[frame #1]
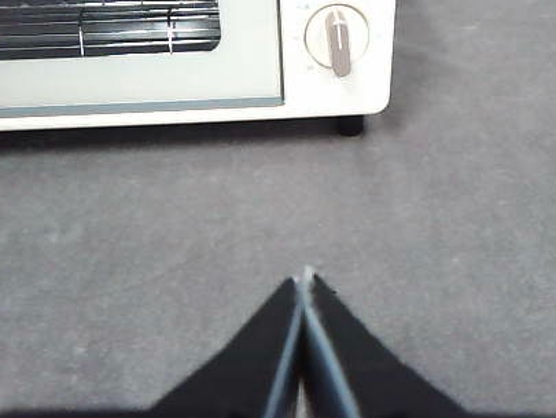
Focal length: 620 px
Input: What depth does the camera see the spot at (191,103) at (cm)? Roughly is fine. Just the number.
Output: 37
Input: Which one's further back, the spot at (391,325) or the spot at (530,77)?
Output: spot at (530,77)
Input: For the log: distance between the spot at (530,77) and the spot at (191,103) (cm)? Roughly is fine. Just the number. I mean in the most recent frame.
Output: 27
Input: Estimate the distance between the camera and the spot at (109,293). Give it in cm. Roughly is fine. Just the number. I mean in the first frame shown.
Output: 29
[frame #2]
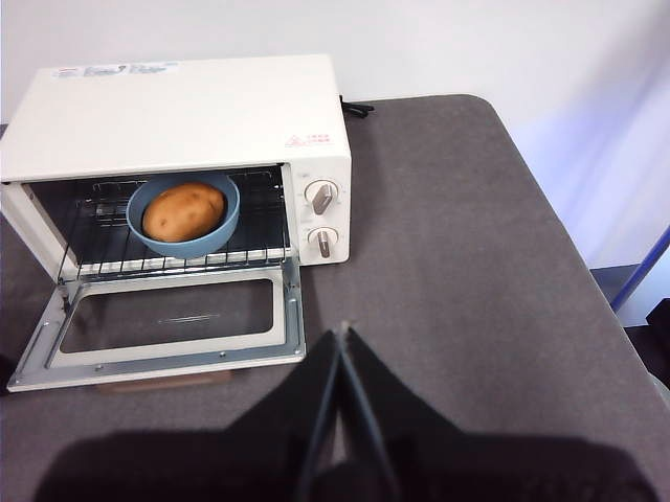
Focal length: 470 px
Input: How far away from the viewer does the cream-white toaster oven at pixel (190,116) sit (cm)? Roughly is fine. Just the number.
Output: 51
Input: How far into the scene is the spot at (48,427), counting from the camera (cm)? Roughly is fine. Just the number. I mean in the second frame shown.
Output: 49
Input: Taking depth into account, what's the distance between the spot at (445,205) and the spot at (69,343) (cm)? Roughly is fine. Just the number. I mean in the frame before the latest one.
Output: 20
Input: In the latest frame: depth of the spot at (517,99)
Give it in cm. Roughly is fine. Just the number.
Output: 96
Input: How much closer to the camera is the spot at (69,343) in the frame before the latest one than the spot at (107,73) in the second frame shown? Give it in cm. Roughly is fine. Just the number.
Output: 29
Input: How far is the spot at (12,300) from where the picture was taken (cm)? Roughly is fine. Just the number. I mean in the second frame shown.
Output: 58
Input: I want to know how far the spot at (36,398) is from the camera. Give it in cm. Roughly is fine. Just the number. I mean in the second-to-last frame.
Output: 25
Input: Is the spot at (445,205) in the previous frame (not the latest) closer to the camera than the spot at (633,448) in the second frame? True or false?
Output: True.
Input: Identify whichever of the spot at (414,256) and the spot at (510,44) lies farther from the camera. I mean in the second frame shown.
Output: spot at (510,44)
